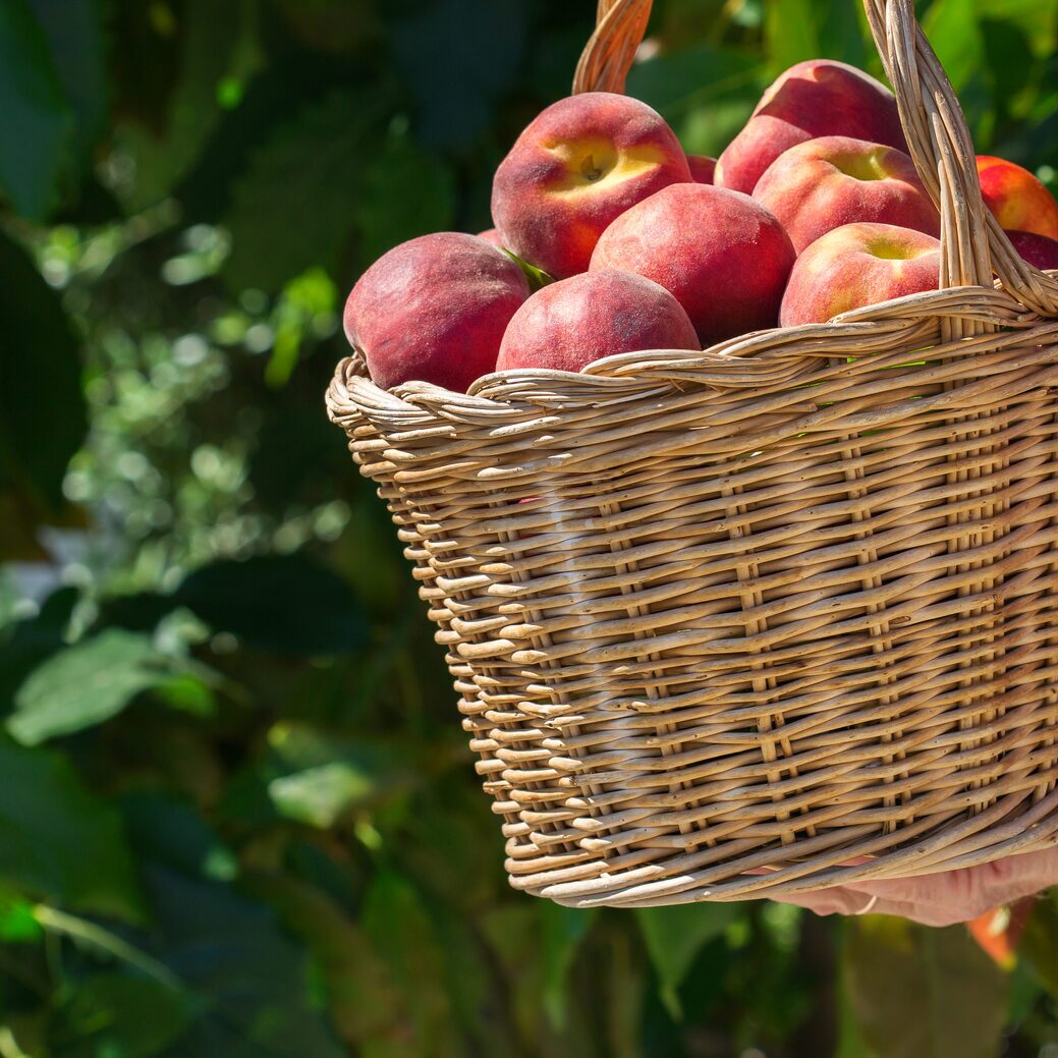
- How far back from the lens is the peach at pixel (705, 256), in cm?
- 90.8 centimeters or so.
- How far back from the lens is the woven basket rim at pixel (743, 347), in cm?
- 82.3 centimeters or so.
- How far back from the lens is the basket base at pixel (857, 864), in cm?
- 88.6 centimeters or so.
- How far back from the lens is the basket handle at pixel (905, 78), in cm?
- 85.9 centimeters or so.
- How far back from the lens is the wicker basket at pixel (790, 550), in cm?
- 85.5 centimeters or so.
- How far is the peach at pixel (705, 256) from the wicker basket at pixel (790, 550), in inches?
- Roughly 4.9 inches.
